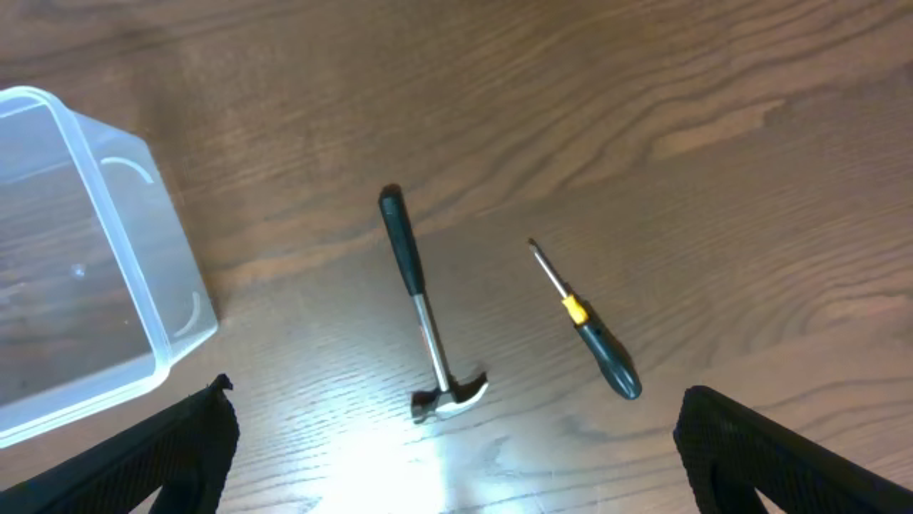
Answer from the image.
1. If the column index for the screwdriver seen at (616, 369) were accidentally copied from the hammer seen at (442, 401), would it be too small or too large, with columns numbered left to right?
Too small
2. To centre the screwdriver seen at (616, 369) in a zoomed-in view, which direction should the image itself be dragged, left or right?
Left
